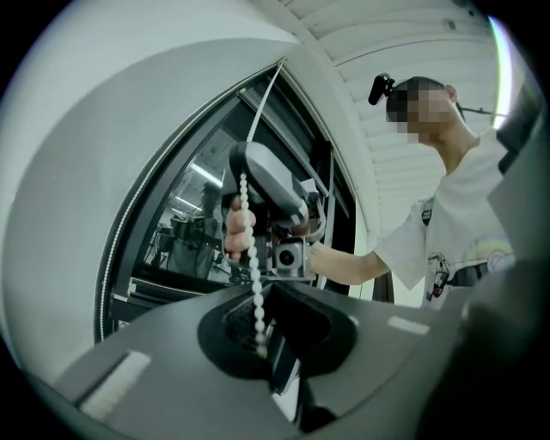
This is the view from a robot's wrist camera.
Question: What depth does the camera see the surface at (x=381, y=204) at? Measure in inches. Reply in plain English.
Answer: The z-distance from the camera to the surface at (x=381, y=204) is 78.9 inches.

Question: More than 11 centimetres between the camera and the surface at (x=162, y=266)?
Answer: Yes.

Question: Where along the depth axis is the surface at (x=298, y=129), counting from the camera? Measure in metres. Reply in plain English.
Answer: Measured from the camera, the surface at (x=298, y=129) is 0.962 metres away.

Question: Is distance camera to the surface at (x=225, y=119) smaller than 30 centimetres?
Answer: No.

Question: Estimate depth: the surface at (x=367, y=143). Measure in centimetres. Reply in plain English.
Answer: In camera coordinates, the surface at (x=367, y=143) has a depth of 120.1 centimetres.

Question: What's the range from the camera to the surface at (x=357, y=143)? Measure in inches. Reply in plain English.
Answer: From the viewpoint of this photo, the surface at (x=357, y=143) is 42.8 inches away.

